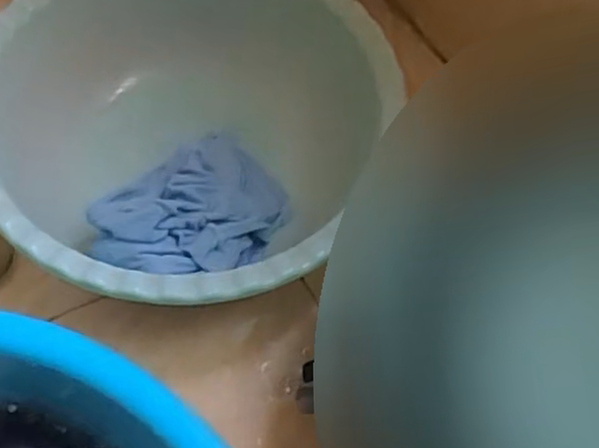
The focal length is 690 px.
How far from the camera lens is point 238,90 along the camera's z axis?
0.680 meters

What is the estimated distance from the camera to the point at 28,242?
0.505 metres

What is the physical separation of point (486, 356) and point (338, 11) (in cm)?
34.1

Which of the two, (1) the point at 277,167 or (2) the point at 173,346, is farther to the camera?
(1) the point at 277,167

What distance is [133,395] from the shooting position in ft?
1.363

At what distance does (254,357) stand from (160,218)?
149 millimetres

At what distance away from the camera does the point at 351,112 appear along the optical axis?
65.5cm

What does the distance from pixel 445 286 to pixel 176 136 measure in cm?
34.1

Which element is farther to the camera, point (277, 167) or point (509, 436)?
point (277, 167)

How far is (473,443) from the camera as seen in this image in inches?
18.23

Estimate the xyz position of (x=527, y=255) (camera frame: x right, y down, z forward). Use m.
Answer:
(0.143, 0.019, 0.458)

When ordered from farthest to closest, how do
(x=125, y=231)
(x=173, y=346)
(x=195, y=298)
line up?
(x=173, y=346)
(x=125, y=231)
(x=195, y=298)

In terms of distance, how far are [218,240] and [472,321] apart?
0.727 ft

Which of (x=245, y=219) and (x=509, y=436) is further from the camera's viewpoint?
(x=245, y=219)

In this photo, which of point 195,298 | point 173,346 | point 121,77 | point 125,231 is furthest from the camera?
point 121,77

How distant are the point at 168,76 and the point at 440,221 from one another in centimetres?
34.3

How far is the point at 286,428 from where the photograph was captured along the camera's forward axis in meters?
0.592

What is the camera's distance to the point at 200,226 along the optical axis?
58.3cm

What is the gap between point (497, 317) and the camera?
1.521 feet

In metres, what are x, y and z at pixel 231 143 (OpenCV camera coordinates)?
(-0.069, -0.081, 0.692)

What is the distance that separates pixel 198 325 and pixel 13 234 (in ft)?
0.612

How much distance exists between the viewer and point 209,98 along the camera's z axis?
2.245 feet

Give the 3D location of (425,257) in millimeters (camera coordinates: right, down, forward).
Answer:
(81, 22, 469)
